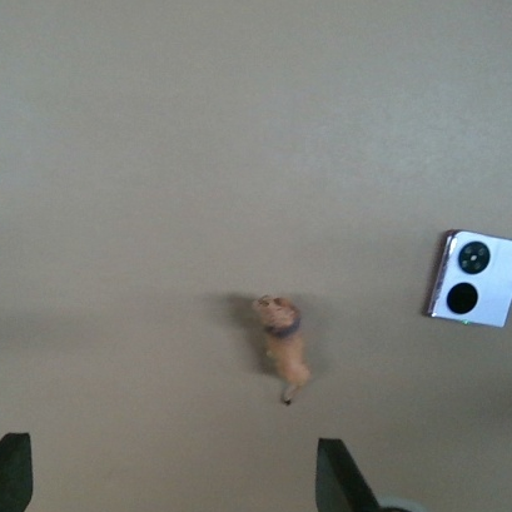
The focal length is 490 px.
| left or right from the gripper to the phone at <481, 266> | Right |
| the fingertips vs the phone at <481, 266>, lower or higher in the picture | Lower |
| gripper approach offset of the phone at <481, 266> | 0.292 m |
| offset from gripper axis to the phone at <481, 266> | Right by 0.267 m, then up by 0.053 m |
